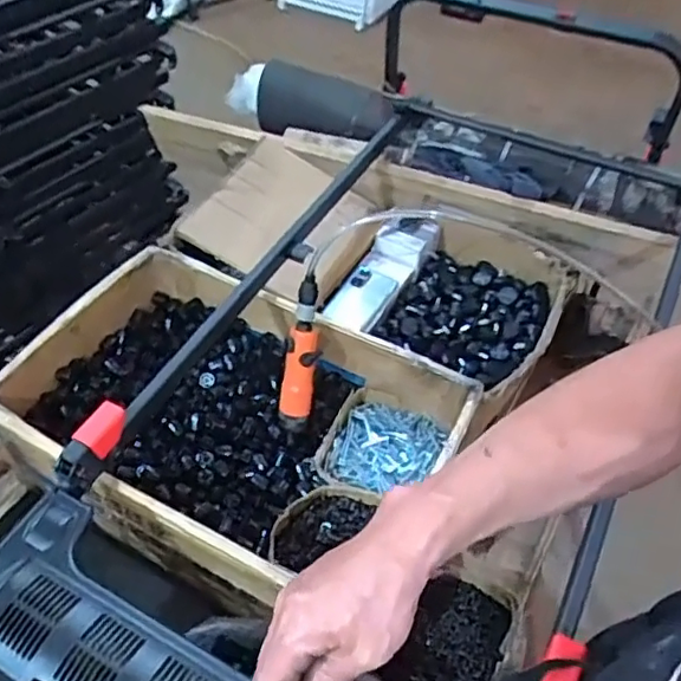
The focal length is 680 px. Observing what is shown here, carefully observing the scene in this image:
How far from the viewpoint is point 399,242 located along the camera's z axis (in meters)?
1.135

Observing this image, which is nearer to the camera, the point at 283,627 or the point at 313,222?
the point at 283,627

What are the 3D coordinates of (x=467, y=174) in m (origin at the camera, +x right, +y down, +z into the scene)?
(0.204, -0.268, 1.135)

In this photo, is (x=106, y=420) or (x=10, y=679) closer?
(x=10, y=679)

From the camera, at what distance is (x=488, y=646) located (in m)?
0.755

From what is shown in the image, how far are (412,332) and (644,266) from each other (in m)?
0.380

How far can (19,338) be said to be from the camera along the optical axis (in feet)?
6.077

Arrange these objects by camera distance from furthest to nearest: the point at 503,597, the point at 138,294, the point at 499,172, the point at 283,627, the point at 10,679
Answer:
the point at 499,172
the point at 138,294
the point at 503,597
the point at 10,679
the point at 283,627

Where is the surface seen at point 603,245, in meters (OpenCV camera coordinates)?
(0.408, -0.147, 1.098)

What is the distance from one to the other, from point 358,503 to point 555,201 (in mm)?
599

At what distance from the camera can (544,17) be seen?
3.503ft

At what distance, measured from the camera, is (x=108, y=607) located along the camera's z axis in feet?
1.858

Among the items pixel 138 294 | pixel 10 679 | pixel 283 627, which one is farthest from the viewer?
pixel 138 294

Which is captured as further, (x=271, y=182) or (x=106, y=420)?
(x=271, y=182)

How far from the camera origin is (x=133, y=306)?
3.286 ft

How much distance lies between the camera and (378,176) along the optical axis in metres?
1.173

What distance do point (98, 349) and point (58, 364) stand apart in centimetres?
6.6

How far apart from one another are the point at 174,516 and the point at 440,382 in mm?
368

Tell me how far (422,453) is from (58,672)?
49.5 centimetres

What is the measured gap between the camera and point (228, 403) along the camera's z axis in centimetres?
92.1

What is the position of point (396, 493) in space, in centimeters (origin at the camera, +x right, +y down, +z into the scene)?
(3.9, 10.7, 47.2)

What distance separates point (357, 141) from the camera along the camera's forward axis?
50.35 inches

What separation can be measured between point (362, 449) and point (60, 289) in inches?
66.00
